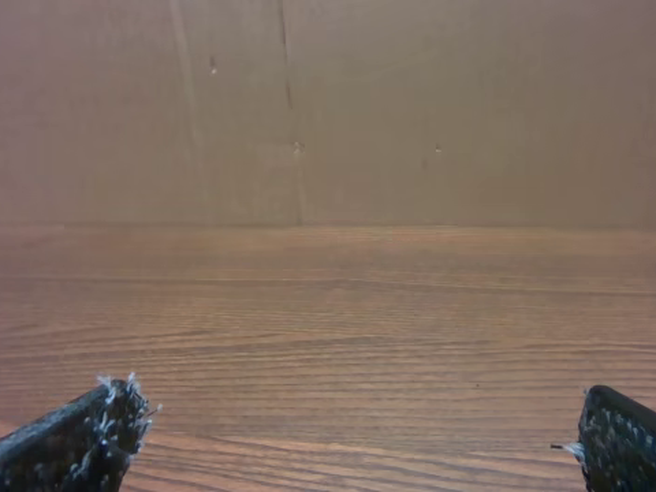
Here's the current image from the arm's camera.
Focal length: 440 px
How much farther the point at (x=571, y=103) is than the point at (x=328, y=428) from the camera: 20cm.
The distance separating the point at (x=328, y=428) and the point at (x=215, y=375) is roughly 12cm.
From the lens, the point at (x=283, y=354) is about 40cm away.
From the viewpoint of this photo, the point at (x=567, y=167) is 56cm away.
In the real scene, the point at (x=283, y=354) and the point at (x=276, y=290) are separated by 11cm, point to point.
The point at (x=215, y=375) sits 38cm from the camera.
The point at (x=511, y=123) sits 55cm from the camera.
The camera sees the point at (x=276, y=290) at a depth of 50cm.
